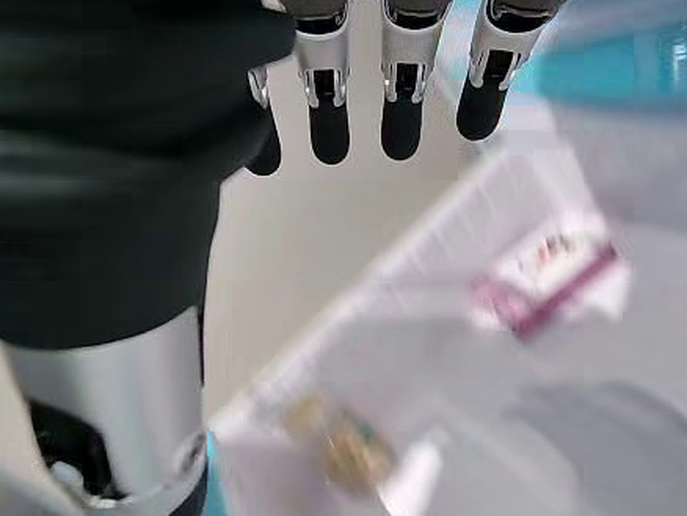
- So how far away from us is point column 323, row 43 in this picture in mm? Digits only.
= 132
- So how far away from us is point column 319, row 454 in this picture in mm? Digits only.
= 399
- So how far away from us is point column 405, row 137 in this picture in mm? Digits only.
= 163
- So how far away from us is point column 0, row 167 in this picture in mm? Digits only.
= 51
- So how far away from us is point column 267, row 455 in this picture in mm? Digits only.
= 391
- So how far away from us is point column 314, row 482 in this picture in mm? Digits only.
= 385
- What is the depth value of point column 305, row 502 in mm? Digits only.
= 367
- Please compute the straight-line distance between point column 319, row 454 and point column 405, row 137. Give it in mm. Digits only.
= 314
